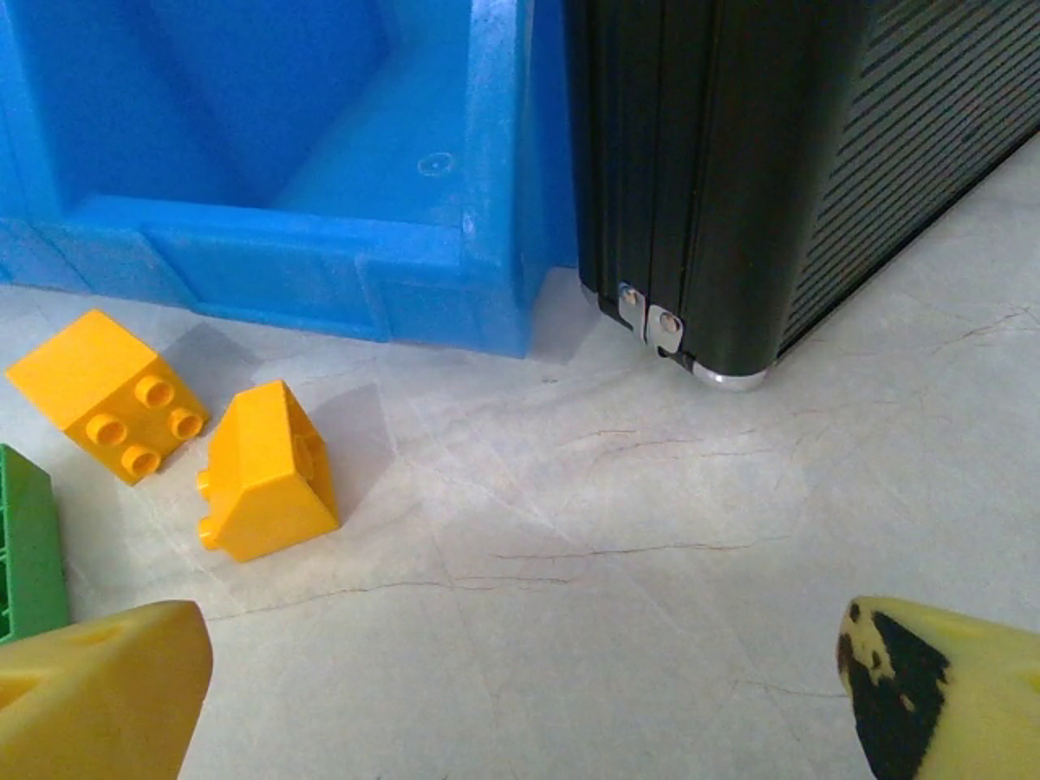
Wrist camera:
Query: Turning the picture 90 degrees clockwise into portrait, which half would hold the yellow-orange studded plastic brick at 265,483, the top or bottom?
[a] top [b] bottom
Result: a
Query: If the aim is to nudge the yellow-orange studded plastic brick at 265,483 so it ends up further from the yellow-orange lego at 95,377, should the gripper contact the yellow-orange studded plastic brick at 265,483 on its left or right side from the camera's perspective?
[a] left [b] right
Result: a
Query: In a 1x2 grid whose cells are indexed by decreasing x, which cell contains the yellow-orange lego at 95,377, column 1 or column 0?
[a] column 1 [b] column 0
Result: a
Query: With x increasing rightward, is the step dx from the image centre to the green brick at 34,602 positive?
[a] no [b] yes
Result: a
